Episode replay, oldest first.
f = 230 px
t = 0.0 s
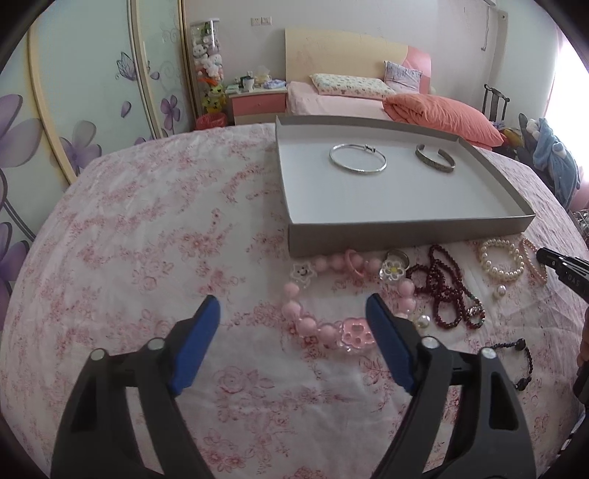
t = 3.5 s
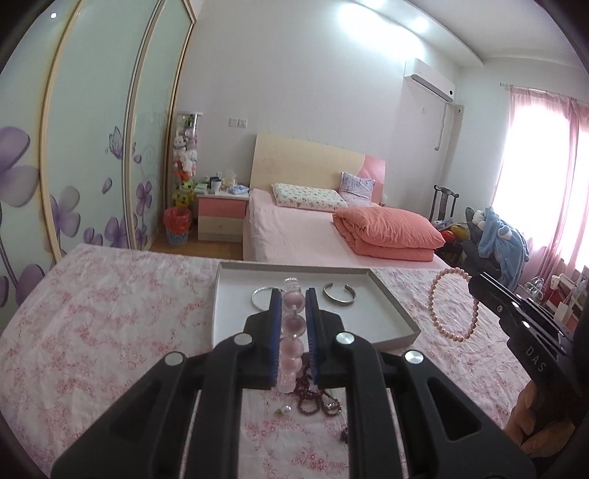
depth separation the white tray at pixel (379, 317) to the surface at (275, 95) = 1.510 m
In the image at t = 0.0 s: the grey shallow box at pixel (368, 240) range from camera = 0.157 m
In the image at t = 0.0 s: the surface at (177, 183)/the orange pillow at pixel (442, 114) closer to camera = the surface at (177, 183)
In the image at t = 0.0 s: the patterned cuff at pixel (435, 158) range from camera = 0.279 m
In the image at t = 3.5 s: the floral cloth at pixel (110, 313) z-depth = 0.257 m
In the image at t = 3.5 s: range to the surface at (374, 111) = 2.146 m
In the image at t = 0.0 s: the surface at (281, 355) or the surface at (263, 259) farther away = the surface at (263, 259)
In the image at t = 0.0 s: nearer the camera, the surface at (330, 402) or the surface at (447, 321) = the surface at (330, 402)
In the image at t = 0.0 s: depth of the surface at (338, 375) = 0.113 m
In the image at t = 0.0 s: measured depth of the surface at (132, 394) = 0.093 m
